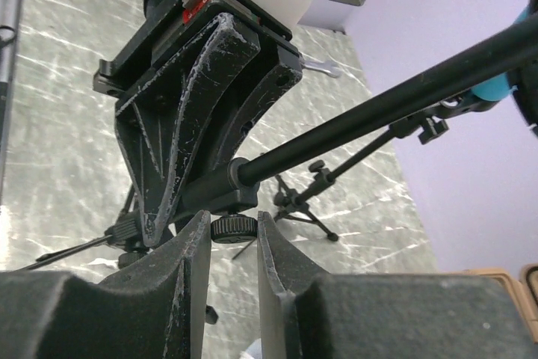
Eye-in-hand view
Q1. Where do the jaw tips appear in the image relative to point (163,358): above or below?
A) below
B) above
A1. B)

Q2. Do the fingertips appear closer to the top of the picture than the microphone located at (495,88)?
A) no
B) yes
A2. A)

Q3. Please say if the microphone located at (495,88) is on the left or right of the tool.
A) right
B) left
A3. A)

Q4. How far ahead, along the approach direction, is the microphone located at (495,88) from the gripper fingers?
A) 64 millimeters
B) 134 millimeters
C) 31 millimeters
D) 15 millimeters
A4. B)

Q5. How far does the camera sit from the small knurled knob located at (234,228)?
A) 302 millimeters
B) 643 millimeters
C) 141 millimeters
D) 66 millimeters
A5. C)

